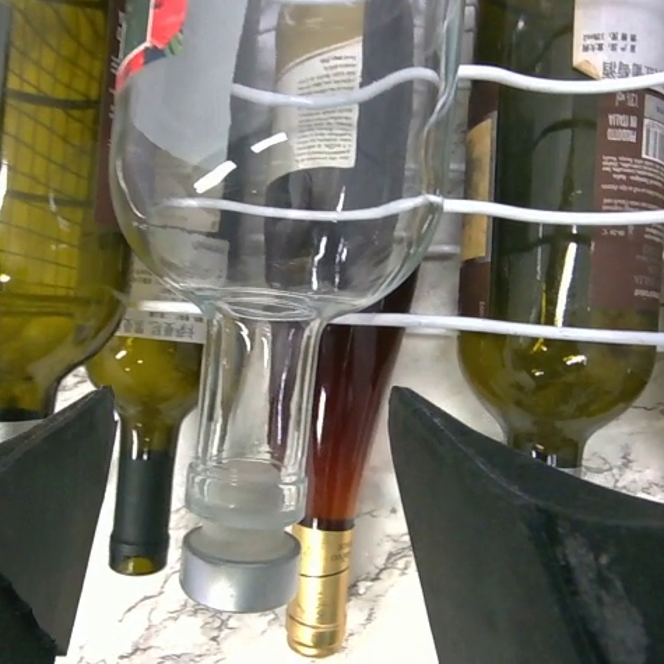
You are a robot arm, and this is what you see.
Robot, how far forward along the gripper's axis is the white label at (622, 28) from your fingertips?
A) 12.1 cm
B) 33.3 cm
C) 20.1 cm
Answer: A)
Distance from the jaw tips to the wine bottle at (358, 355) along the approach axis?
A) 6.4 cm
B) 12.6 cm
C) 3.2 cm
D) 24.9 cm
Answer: A)
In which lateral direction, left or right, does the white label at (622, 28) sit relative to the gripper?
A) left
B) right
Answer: B)
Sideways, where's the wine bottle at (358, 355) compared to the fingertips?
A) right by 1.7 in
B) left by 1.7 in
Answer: A)
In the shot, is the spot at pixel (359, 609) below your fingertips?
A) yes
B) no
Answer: A)
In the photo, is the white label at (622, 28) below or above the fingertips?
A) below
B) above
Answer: B)
